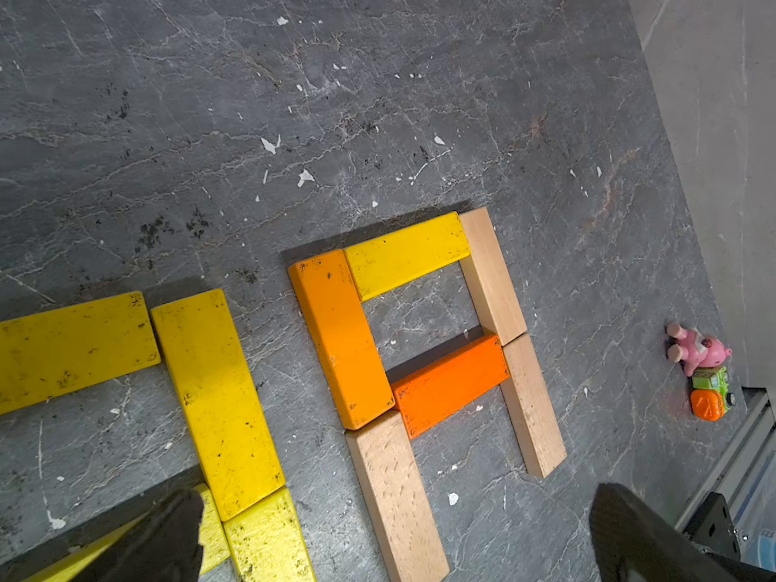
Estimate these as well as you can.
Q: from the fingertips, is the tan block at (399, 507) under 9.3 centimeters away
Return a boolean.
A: false
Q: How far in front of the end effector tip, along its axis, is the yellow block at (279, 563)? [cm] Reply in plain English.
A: Ignoring sideways offset, the yellow block at (279, 563) is ahead of the fingertips along the tool axis by 4.9 centimeters.
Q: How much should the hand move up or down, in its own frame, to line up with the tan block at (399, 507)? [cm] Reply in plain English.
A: The gripper's vertical error to the tan block at (399, 507), expressed in its own frame, is 11.0 centimeters down.
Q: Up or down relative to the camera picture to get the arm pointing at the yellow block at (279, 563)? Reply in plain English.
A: In the camera picture, the vertical way to aim at the yellow block at (279, 563) is down.
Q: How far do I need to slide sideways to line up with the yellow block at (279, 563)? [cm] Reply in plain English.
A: For the fingers to line up with the yellow block at (279, 563), the hand should shift 5.3 centimeters left.
